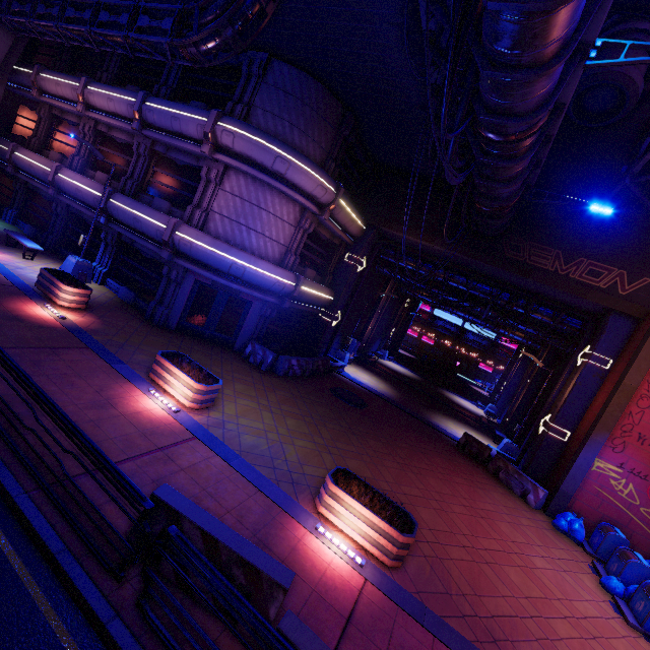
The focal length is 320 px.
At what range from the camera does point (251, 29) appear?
12.8 m

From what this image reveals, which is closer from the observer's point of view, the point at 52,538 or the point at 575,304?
the point at 52,538

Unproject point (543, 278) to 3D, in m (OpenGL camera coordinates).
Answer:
(10.60, 2.24, -15.74)

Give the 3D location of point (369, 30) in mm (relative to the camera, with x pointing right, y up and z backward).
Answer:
(1401, 9323, -10305)

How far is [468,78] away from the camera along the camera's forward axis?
7934mm

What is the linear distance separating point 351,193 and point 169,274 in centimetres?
1113

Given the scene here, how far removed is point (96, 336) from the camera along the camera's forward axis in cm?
1111

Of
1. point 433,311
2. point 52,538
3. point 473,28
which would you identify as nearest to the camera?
point 52,538

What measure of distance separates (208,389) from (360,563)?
18.9 ft

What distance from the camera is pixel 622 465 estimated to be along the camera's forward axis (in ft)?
42.1

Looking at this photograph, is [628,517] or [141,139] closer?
[628,517]

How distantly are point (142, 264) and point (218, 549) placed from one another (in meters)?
15.0

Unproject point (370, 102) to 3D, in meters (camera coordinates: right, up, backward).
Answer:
(1.93, 9.54, -13.91)

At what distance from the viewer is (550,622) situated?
7512 millimetres

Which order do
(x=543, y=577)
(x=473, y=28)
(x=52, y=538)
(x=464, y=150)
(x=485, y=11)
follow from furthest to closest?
(x=464, y=150) → (x=543, y=577) → (x=473, y=28) → (x=485, y=11) → (x=52, y=538)

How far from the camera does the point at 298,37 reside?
12.0 metres

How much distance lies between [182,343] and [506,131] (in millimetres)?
13551

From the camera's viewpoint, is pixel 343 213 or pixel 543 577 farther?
pixel 343 213

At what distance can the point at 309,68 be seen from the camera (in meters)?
13.6

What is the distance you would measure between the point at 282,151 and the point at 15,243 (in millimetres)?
14557

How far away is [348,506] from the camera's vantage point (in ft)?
23.8

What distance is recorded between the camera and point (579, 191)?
51.8 feet

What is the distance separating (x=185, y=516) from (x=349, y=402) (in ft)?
38.4
